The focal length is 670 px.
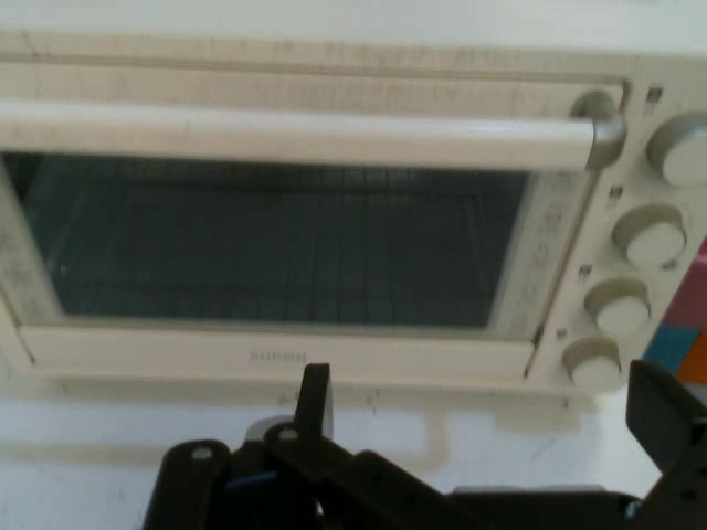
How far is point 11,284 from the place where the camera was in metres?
0.476

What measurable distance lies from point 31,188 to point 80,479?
222mm

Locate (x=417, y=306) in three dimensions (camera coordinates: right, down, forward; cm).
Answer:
(4.6, 3.1, 48.8)

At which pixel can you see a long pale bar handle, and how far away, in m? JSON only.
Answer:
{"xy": [298, 133], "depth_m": 0.341}

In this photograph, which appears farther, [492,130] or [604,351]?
[604,351]

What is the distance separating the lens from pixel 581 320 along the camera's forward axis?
48.0 centimetres

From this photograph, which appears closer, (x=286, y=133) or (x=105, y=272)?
(x=286, y=133)

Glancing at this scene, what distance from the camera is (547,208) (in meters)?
0.424

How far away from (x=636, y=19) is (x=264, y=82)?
0.210 m

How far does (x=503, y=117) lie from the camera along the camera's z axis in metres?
0.379

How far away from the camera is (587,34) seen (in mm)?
362

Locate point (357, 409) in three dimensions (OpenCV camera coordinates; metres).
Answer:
(0.003, 0.120, 0.550)

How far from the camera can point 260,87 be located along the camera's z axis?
0.373m

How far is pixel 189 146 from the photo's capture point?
34.5 centimetres

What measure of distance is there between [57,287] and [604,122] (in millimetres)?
377

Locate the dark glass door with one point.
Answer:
(276, 243)

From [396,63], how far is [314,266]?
163mm

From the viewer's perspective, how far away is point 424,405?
554 millimetres
